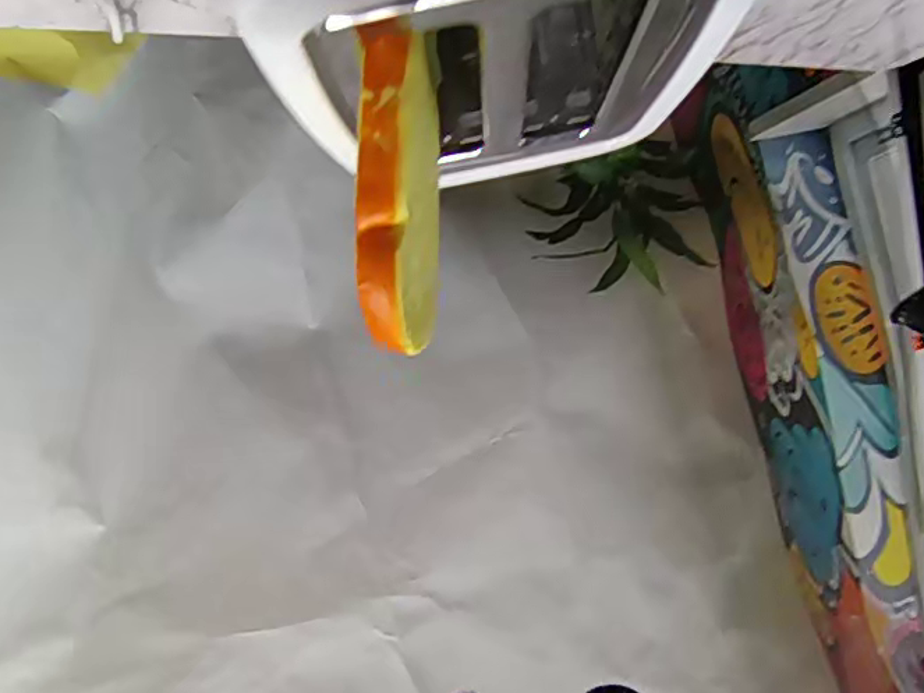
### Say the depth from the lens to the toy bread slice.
Roughly 19.6 cm.

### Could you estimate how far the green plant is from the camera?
Roughly 107.2 cm.

